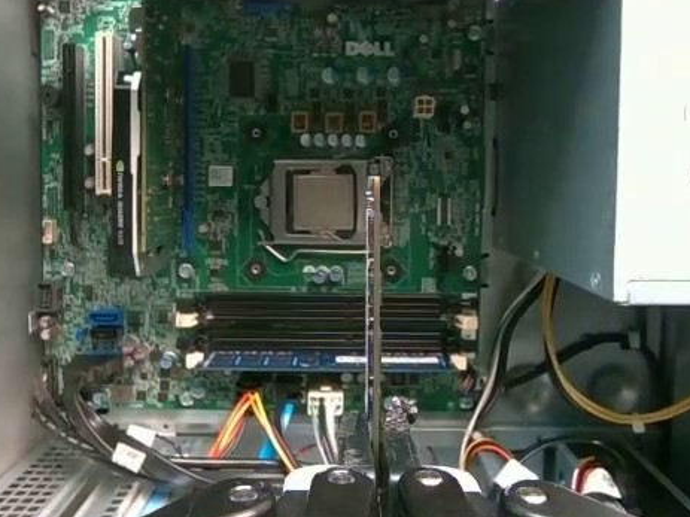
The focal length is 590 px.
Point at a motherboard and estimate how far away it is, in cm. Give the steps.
Location: (216, 127)
Edges: (43, 181), (481, 189)
Apparent span = √((481 - 43)² + (189 - 181)²) = 438 px
True span ≈ 24.2 cm
Distance = focal length × true span / apparent span = 590 × 24.2 / 438 = 32.6 cm
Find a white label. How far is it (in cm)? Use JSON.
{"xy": [127, 458], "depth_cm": 26.0}
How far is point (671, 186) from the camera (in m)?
0.184
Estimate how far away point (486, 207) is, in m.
0.335
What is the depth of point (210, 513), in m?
0.094
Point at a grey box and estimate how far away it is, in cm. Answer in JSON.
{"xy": [657, 48], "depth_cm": 18.2}
